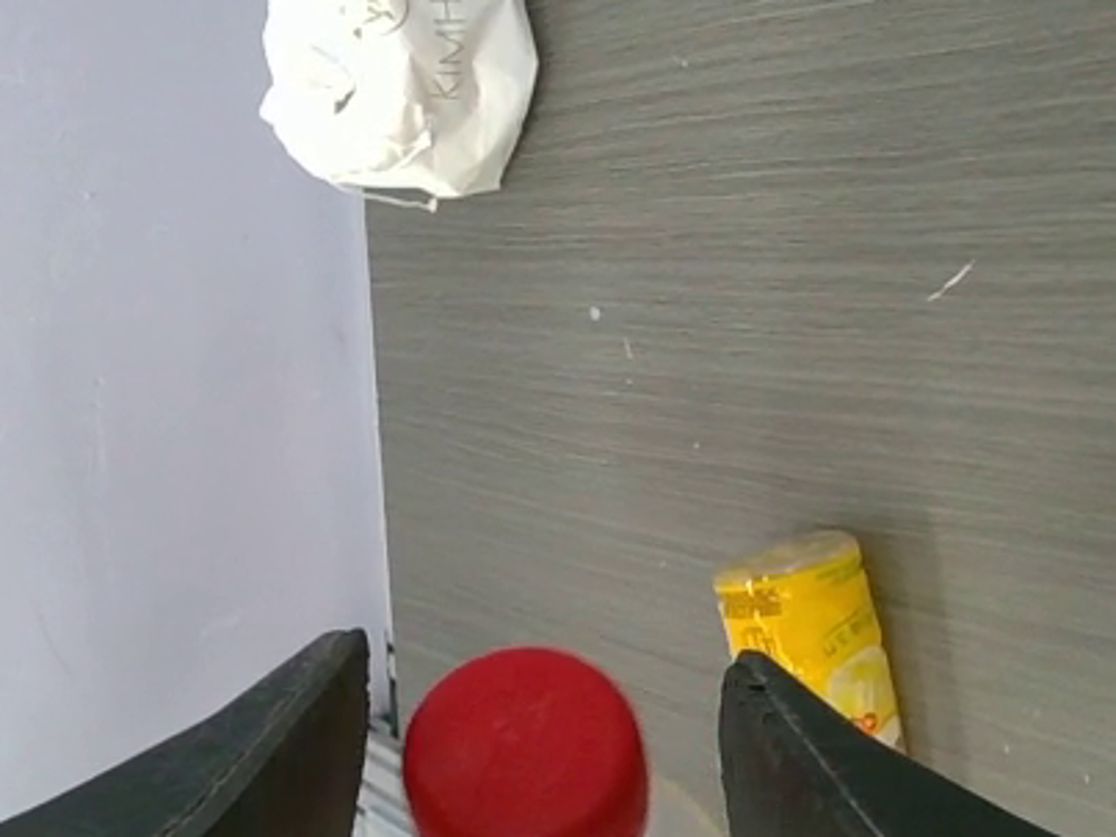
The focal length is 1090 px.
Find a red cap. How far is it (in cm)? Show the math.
Pixel: (520, 755)
Endpoints: (404, 777), (647, 777)
Size in the image = 647 − 404 = 243 px
Physical size ≈ 3.1 cm
Depth = focal length × physical size ÷ size in the image = 1090 × 3.1 ÷ 243 = 13.9 cm
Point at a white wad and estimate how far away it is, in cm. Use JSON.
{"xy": [399, 45], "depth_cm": 53.4}
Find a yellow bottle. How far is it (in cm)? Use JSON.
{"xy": [796, 603], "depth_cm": 46.2}
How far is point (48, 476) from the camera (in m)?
0.696
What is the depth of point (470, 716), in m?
0.141
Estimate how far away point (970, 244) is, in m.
0.439
